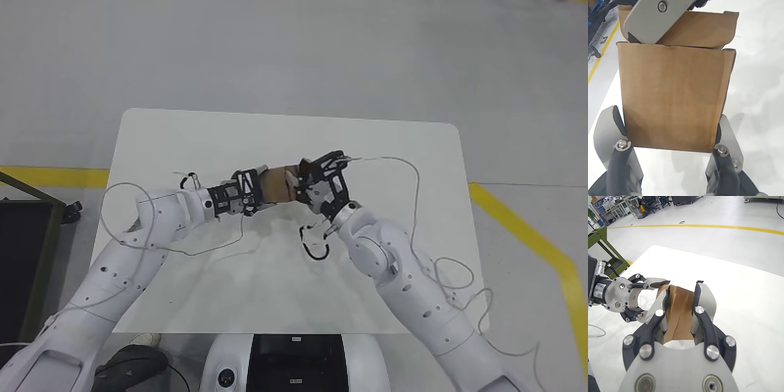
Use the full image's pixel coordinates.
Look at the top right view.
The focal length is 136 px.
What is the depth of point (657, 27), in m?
0.08
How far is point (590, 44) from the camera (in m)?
2.17
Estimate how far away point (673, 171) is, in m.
0.20
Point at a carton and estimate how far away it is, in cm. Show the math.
Pixel: (673, 94)
Edges: (620, 76), (728, 82)
Apparent span = sqrt((728 - 620)^2 + (82 - 76)^2) = 108 px
True span ≈ 8.0 cm
Distance = focal length * true span / apparent span = 136 * 8.0 / 108 = 10.1 cm
